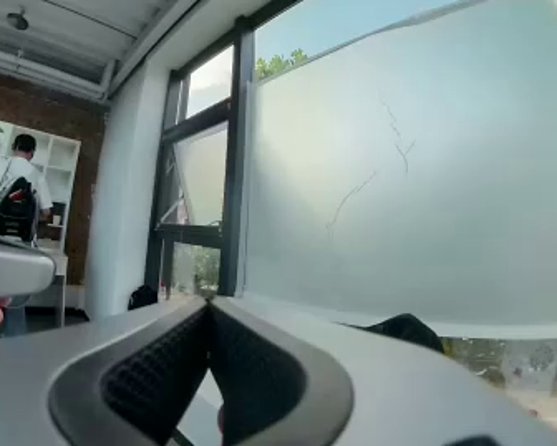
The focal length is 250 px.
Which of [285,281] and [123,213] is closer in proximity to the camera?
[285,281]

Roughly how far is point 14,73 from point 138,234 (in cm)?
213.2

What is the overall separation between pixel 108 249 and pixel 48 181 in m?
0.960

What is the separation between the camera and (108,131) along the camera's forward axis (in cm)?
214.2

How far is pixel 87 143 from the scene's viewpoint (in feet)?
6.938

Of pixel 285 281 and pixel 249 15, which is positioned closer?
pixel 285 281

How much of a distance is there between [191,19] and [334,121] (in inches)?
49.66

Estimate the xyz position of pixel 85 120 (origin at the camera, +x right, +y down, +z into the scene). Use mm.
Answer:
(-2108, -1098, 2070)

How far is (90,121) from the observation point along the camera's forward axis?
6.961ft

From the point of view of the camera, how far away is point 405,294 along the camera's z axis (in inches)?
35.24

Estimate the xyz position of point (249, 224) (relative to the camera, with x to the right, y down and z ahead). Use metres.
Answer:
(-0.152, 0.010, 1.343)

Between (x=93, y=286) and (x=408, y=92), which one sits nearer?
(x=408, y=92)

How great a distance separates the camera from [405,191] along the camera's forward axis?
0.911m

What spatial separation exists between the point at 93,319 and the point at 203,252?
1352 millimetres

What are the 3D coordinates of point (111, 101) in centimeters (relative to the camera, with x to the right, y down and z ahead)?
(-189.9, -138.2, 224.6)

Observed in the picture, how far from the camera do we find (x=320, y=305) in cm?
107.8

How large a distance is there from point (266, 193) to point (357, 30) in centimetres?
92.4

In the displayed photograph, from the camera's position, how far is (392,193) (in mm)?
938

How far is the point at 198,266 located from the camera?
5.408ft

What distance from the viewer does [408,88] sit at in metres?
0.887

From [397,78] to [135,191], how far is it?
1798mm
